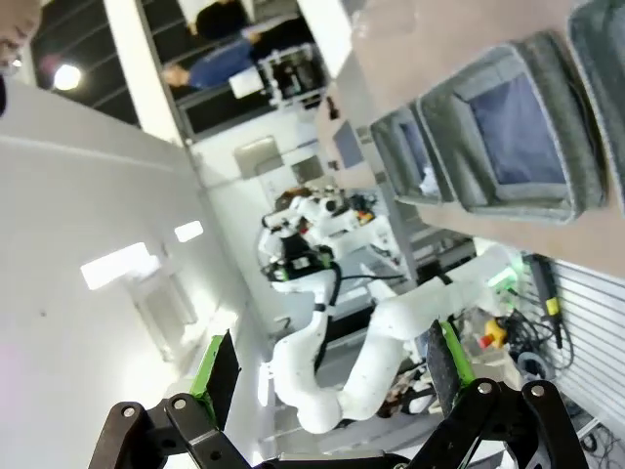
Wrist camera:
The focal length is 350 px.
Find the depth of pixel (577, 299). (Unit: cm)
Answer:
62.3
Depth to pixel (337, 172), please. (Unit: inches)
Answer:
104.6
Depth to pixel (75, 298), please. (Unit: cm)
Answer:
200.0
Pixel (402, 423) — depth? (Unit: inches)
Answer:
133.9
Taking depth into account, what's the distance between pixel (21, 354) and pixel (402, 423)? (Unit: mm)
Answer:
3474
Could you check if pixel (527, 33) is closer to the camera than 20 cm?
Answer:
No.
